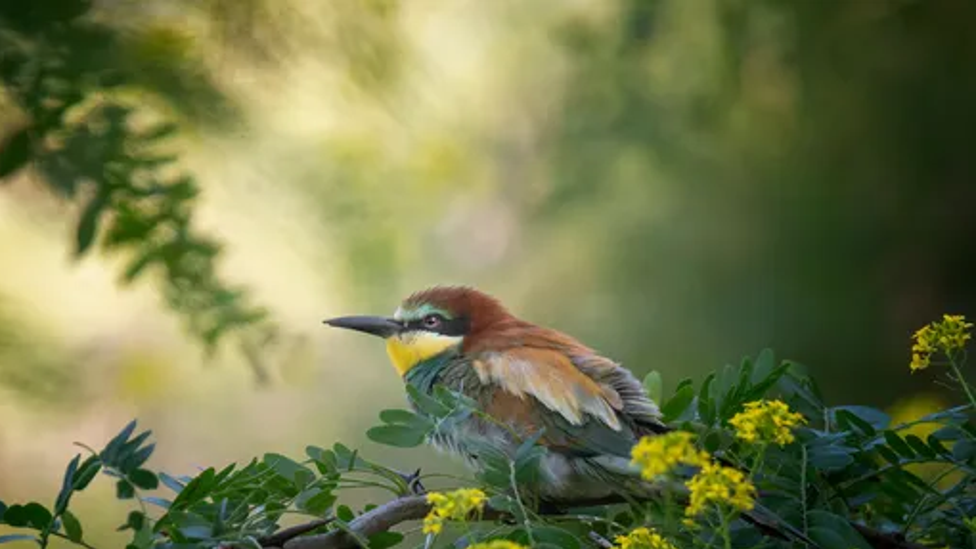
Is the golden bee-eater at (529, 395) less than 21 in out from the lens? no
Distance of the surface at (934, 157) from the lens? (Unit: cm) That's 142.0 cm.
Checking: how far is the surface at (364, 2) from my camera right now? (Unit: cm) Maybe 74.5 cm.
